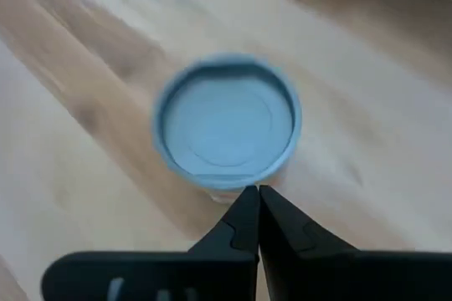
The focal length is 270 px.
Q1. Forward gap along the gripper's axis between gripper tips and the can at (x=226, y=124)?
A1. Approx. 1.0 inches.

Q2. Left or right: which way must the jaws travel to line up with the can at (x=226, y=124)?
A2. left

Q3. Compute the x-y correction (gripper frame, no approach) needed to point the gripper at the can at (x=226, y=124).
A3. Left: 0.5 inches, then up: 0.9 inches.

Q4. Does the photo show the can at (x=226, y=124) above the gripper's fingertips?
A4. Yes.

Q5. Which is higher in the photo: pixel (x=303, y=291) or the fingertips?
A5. The fingertips.

